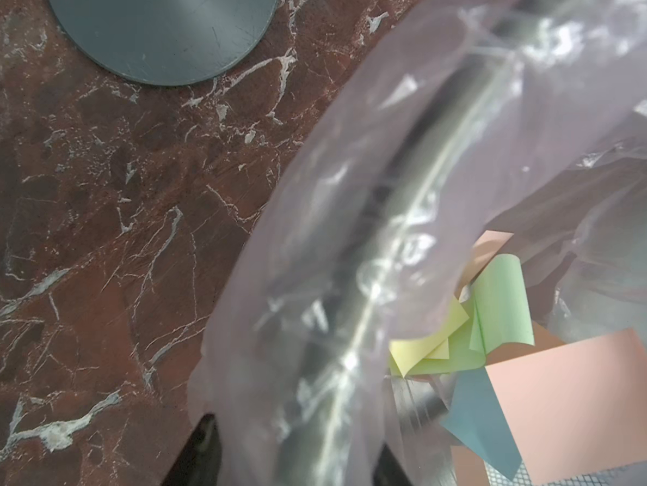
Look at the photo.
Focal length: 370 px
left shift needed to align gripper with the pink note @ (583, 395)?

no

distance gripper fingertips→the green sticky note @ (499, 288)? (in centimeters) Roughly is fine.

around 19 centimeters

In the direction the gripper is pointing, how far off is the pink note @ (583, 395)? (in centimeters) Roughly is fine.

around 7 centimeters

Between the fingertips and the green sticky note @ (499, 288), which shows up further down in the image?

the fingertips

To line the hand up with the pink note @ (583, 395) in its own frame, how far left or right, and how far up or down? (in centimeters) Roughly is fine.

right: 15 centimeters; down: 7 centimeters

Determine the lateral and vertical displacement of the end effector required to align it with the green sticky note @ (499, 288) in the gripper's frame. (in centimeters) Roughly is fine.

right: 14 centimeters; down: 5 centimeters

